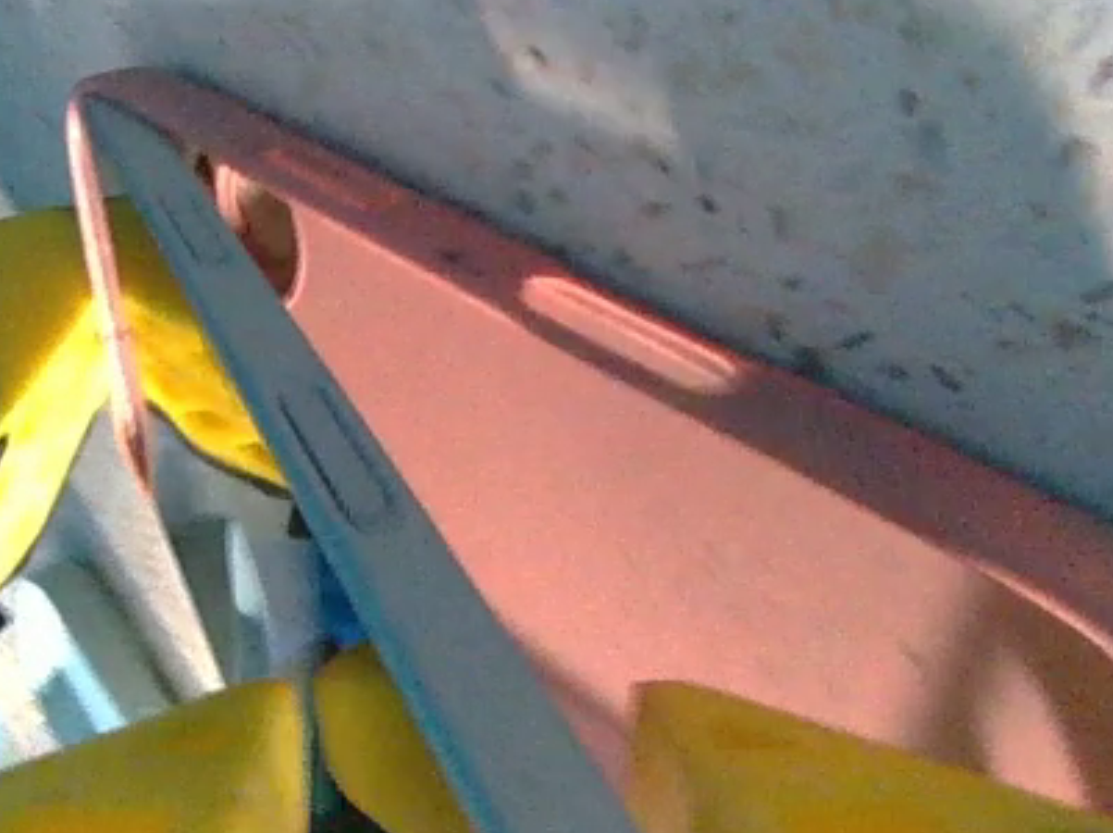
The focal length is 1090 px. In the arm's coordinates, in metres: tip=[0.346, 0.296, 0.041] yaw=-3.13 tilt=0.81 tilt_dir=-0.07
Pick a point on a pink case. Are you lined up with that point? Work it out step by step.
Pink case: at (725, 545)
Where the gripper would land if it went straight down: (651, 607)
Offset right in the image ≈ 0.008 m
Offset up in the image ≈ 0.012 m
Image right, in the arm's axes = (cos(yaw), sin(yaw)) = (cos(-3.13), sin(-3.13)) = (-1.000, -0.012)
Image up, in the arm's axes = (-sin(yaw), cos(yaw)) = (0.012, -1.000)
Move = offset right · image right + offset up · image up = 0.008 · (-1.000, -0.012) + 0.012 · (0.012, -1.000) = (-0.008, -0.012) m
Goal = tip + move = (0.346, 0.296) + (-0.008, -0.012) = (0.338, 0.284) m
Length of the move = √((-0.008)² + (-0.012)²) = 0.014 m
Lined up (within 0.02 m)? 0.014 < 0.02, so yes
